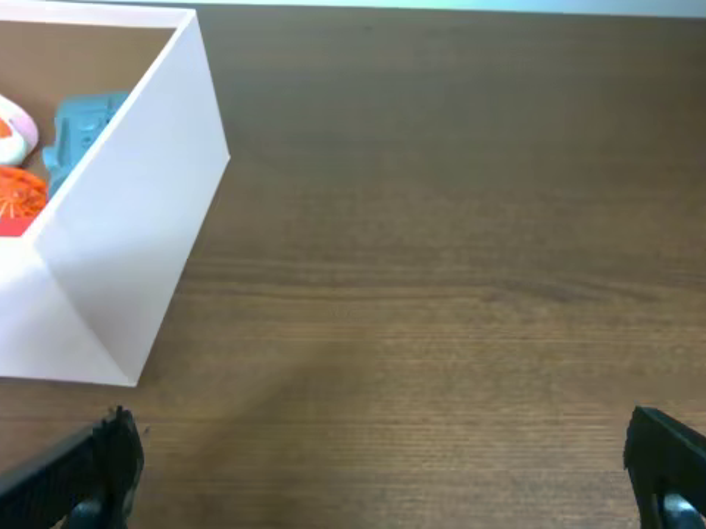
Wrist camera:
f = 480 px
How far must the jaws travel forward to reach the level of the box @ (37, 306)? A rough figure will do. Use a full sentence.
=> Moving straight along its axis, the tool tip reaches the level of the box after 8 cm.
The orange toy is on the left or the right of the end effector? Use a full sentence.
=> To reach the orange toy, the hand has to go left.
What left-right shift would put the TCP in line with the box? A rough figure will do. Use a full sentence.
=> The side-to-side move that centers the gripper on the box is 12 cm left.
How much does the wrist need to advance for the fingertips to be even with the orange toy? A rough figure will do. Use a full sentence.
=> Along the tool axis, the orange toy sits beyond the tool tip by 17 cm.
